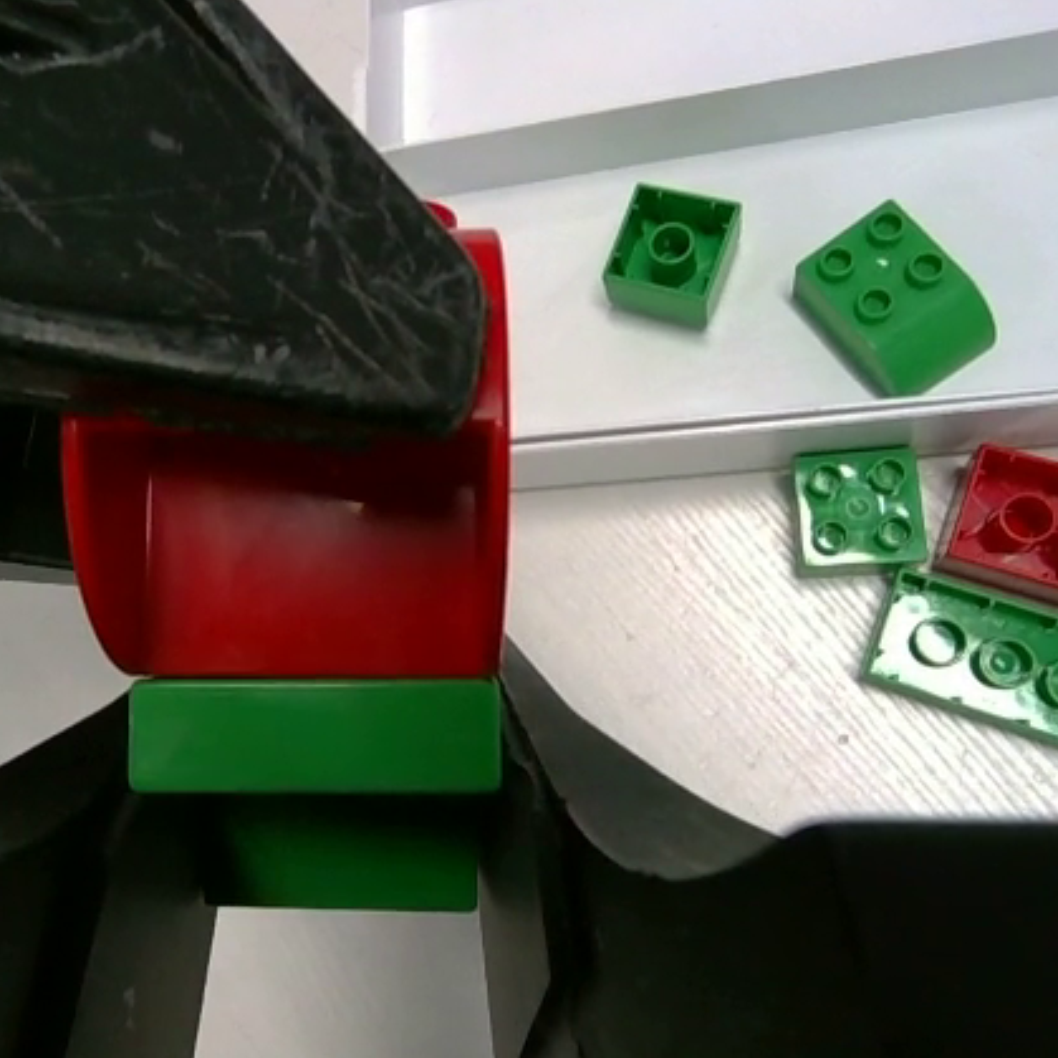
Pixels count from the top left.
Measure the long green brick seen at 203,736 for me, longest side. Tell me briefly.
About 0.034 m, I think.
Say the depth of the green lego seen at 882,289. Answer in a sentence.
It's 0.268 m away.
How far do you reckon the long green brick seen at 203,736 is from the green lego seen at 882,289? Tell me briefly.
Just about 0.248 m.
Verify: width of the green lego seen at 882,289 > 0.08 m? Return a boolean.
False
